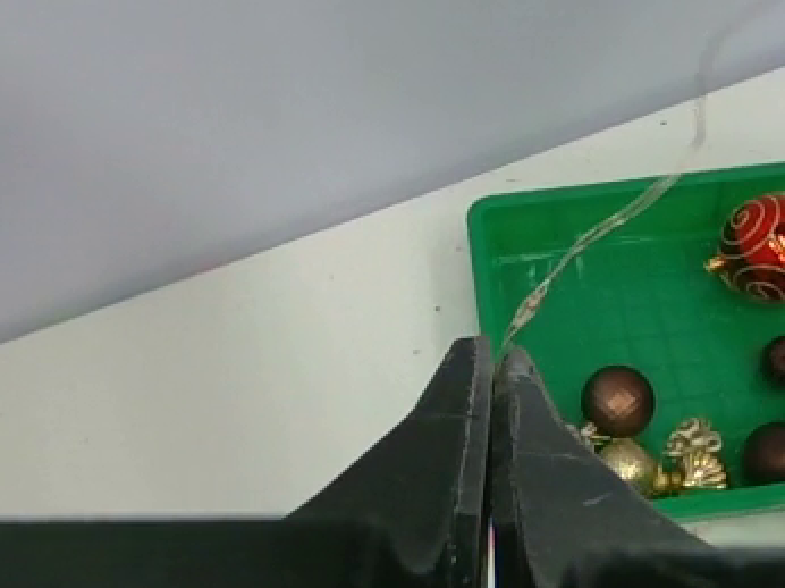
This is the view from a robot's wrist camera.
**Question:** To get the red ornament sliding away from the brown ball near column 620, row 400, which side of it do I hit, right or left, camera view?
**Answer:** Left.

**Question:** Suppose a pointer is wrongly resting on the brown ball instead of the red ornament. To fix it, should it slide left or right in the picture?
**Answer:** Right.

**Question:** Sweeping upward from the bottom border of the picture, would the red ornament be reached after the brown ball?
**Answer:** Yes.

